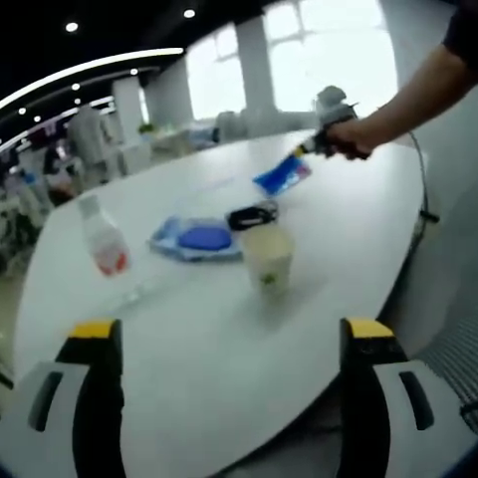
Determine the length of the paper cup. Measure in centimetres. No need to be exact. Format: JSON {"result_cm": 10}
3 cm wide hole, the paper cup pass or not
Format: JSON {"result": false}
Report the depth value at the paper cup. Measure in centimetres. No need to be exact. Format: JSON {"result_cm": 29}
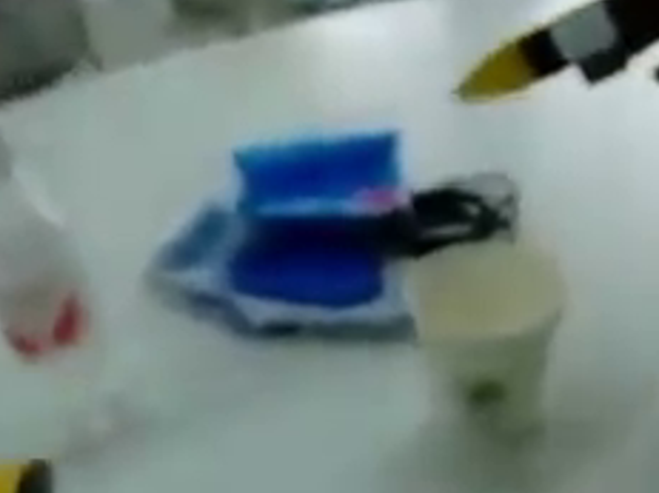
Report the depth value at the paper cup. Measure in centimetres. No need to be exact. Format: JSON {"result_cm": 28}
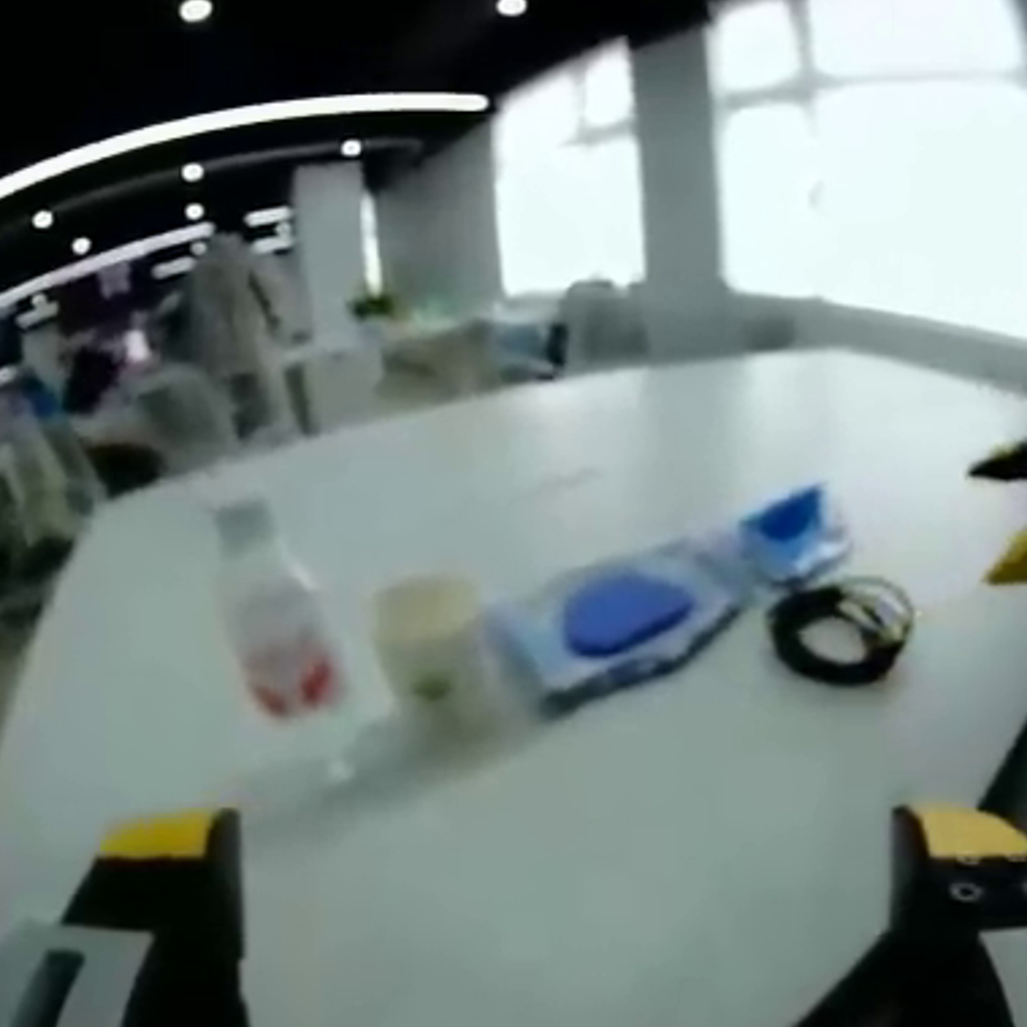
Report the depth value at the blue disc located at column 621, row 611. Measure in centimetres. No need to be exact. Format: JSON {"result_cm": 44}
